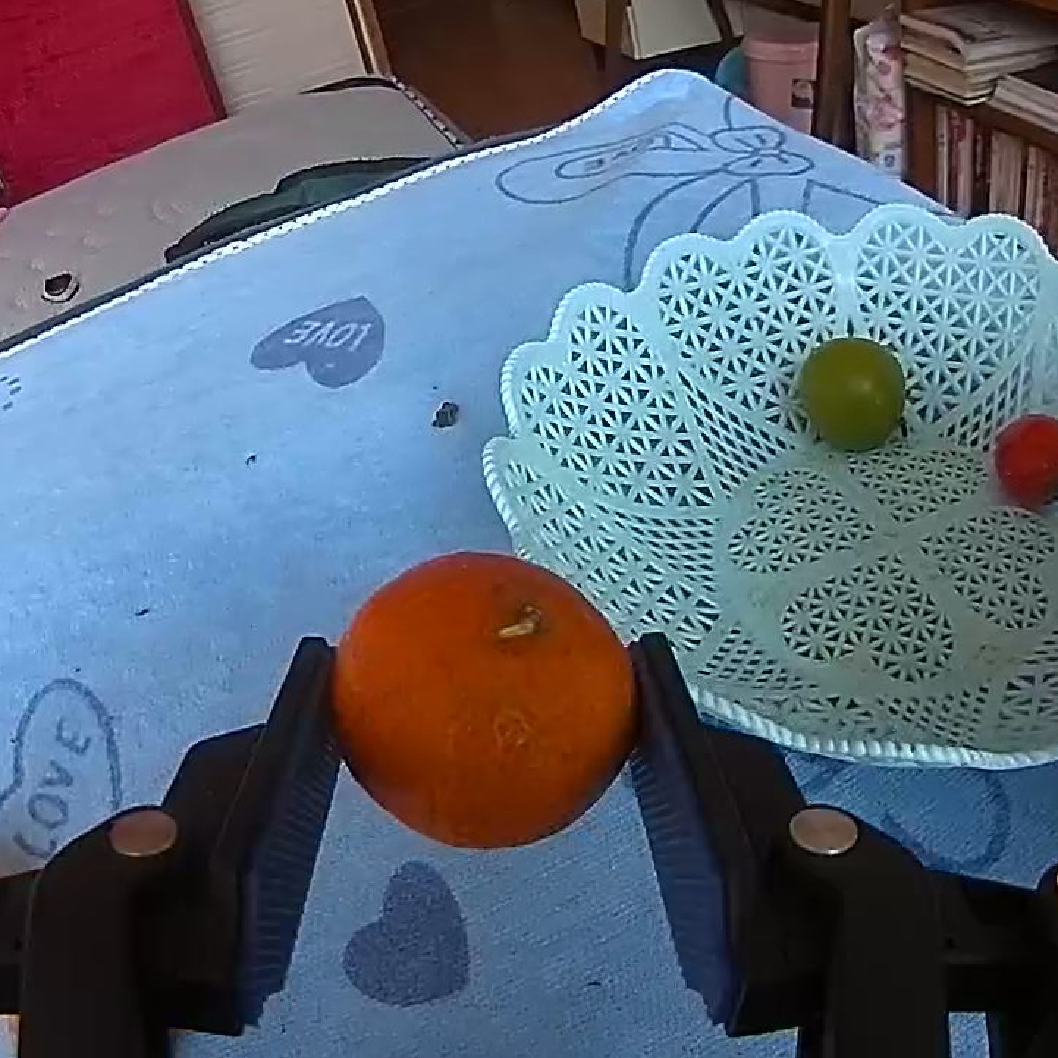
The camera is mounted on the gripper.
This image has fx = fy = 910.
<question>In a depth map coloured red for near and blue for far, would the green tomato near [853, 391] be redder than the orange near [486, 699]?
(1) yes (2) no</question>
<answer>2</answer>
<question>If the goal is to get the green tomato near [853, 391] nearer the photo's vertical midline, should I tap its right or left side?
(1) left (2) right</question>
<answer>2</answer>
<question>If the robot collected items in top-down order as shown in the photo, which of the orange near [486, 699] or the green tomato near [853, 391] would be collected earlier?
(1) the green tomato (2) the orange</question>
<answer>1</answer>
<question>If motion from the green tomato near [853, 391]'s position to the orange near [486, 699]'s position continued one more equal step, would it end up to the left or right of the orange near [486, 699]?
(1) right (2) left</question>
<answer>2</answer>
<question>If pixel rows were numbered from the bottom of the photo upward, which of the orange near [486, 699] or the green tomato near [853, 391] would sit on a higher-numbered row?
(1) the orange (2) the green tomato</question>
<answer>2</answer>
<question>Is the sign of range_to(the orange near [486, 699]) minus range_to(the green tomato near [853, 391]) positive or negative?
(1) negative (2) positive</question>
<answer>1</answer>
